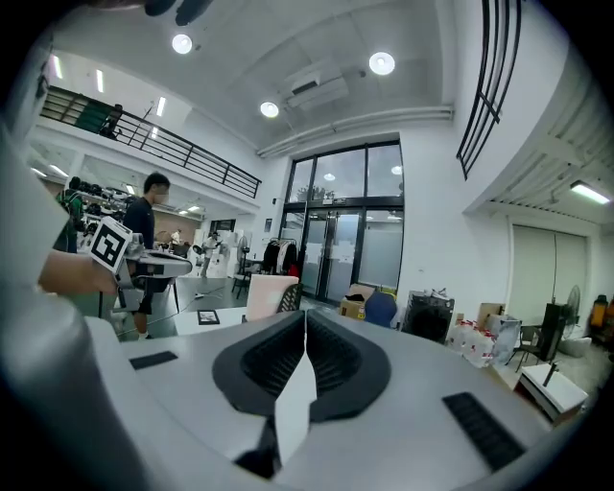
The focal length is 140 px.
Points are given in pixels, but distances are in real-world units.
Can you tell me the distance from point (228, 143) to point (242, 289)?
478.7 centimetres

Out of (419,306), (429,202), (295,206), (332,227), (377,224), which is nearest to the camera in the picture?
(419,306)

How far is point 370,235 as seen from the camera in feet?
10.616

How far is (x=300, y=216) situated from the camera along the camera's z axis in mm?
4409

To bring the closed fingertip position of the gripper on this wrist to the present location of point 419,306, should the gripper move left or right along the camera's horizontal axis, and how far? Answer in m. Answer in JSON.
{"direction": "right", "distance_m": 1.543}

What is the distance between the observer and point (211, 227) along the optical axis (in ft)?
19.845

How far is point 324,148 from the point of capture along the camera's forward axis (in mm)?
4120

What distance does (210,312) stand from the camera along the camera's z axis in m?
0.723

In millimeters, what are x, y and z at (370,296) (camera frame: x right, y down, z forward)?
(887, 772, 1859)

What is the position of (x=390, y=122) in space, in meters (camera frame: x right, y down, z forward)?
(2.207, -3.153, 2.862)

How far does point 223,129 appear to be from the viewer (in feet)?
12.399

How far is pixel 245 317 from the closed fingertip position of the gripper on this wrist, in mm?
636

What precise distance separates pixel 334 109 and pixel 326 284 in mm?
5019

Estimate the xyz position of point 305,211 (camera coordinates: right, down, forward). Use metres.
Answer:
(-0.050, -0.896, 4.239)

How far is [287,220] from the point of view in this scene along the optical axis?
469.5 cm

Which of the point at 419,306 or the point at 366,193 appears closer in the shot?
the point at 419,306

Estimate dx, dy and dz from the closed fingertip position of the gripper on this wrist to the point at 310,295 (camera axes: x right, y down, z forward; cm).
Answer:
(9.2, 141.9, 368.1)

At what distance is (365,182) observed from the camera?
3481mm

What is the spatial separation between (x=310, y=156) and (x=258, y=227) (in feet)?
10.076

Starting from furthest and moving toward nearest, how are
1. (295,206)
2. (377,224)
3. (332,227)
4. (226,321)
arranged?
1. (295,206)
2. (332,227)
3. (377,224)
4. (226,321)

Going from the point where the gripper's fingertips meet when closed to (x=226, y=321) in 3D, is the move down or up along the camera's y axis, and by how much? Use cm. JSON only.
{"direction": "down", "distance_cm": 39.9}

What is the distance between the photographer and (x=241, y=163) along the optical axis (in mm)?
4553

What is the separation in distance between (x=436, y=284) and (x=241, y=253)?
490.1 centimetres

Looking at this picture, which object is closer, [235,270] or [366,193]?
[366,193]

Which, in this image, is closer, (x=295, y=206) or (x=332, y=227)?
(x=332, y=227)

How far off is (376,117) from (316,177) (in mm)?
2457

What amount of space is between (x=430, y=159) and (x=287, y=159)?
4316mm
